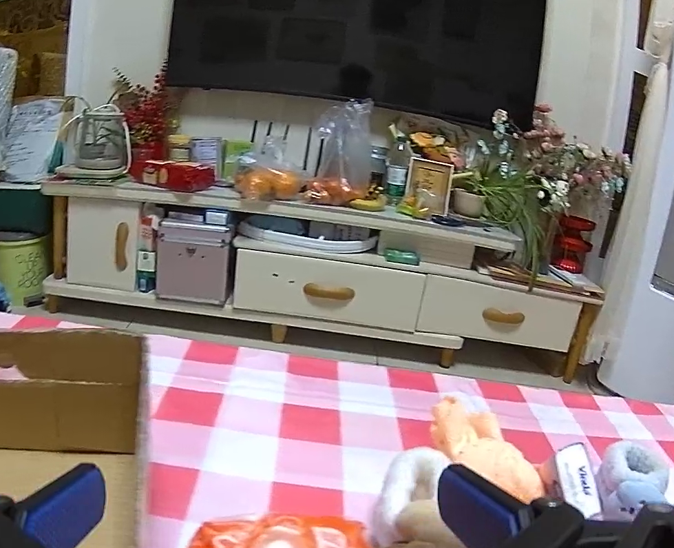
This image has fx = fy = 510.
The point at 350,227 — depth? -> 142.7 cm
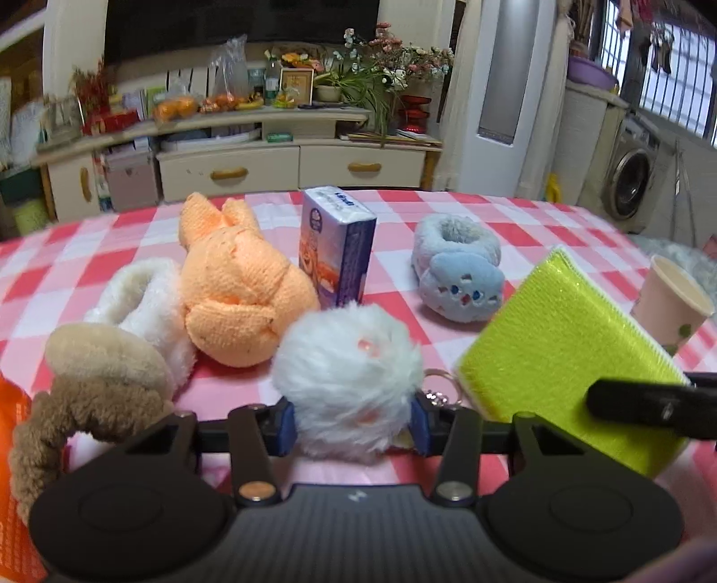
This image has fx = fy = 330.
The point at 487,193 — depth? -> 128.2 cm
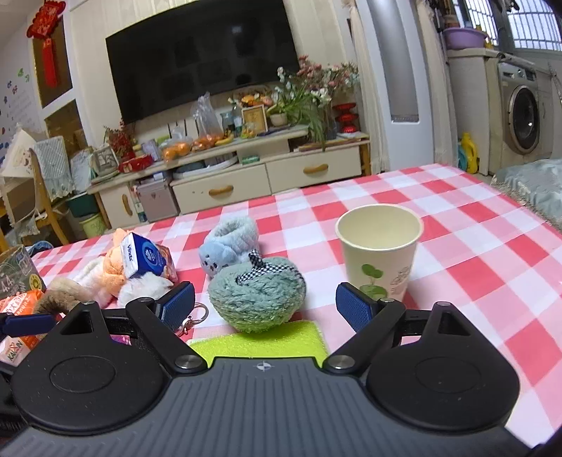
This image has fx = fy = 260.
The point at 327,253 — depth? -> 29.7 cm
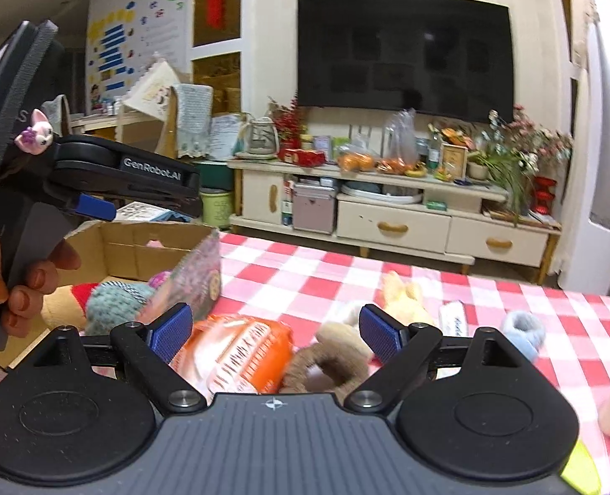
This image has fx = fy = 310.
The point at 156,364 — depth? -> 6.7 cm
